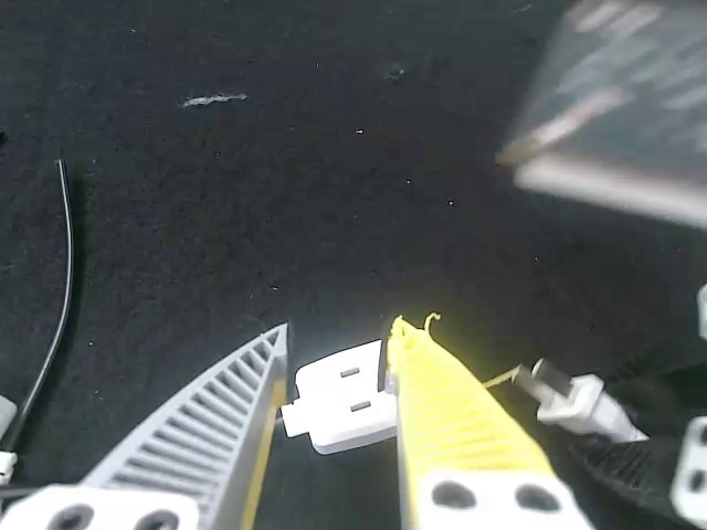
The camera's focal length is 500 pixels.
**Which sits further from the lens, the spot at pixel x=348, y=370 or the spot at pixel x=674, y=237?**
The spot at pixel x=674, y=237 is deeper.

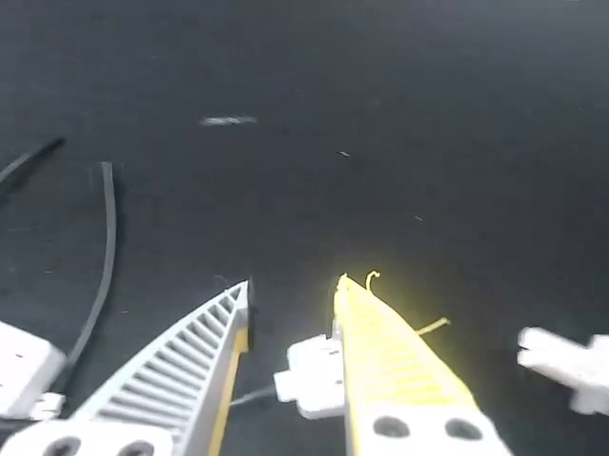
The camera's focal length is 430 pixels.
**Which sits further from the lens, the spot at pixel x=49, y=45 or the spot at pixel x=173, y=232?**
The spot at pixel x=49, y=45 is deeper.

